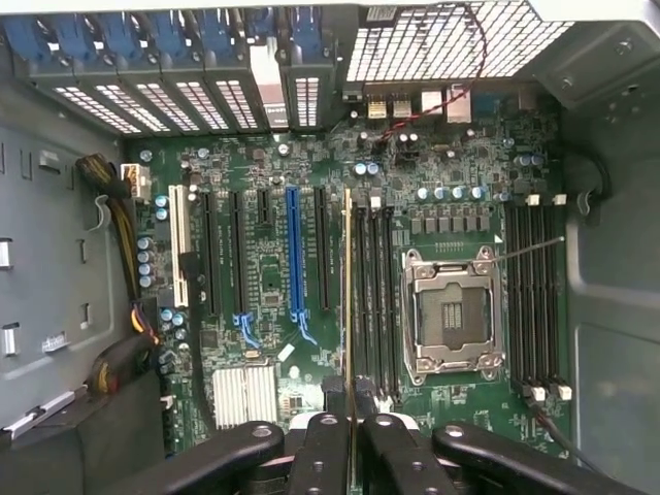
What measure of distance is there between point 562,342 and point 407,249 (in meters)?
0.142

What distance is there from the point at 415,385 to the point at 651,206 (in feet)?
0.632

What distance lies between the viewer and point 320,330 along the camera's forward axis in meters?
0.304

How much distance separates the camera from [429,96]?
0.277 metres

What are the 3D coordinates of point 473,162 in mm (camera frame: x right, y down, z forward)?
(110, -69, 308)

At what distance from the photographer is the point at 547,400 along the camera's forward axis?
1.022 ft

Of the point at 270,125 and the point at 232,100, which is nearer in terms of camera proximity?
the point at 232,100

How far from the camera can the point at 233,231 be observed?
29.2cm

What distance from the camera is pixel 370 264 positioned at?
0.303m

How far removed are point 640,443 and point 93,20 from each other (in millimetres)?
377

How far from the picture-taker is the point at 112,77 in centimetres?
19.4

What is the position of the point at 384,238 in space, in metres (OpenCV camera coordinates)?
(0.041, -0.010, 0.303)

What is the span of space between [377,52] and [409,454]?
206 mm

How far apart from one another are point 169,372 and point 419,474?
0.857ft

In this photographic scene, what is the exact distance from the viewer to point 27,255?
0.191 meters

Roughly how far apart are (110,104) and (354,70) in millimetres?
143

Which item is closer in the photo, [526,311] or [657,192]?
[657,192]

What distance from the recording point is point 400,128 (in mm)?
303

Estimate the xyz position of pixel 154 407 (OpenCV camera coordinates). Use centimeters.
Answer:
(-11.6, 10.3, 26.7)

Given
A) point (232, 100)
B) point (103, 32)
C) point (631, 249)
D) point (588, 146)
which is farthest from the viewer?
point (588, 146)

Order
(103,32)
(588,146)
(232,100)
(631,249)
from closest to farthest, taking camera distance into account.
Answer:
(103,32) → (232,100) → (631,249) → (588,146)

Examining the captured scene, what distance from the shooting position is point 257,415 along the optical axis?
0.971 ft

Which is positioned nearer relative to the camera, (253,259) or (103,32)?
(103,32)
